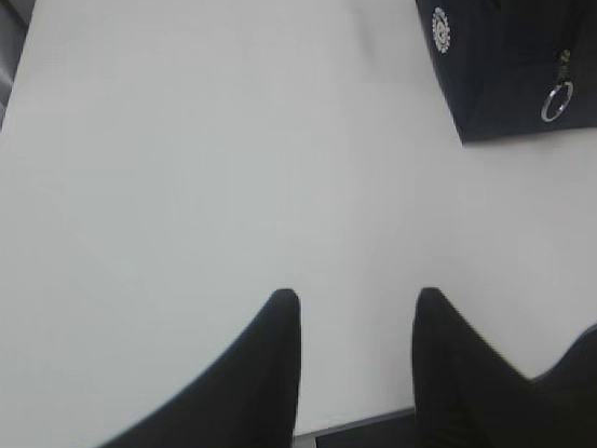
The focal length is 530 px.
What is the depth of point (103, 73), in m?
0.470
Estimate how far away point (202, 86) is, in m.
0.436
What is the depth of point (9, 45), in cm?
51.5
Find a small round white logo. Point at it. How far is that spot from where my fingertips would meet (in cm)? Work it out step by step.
Where the fingertips would meet: pixel (355, 326), depth: about 12.0 cm
Small round white logo: pixel (439, 29), depth: about 33.1 cm
Ahead = object depth - fingertip depth = 33.1 - 12.0 = 21.1 cm
Right of the fingertips: about 5.6 cm
Down from the fingertips: about -12.9 cm
Total distance = sqrt(ahead^2 + right^2 + down^2) = sqrt(21.1^2 + 5.6^2 + (-12.9)^2) = 25.4 cm
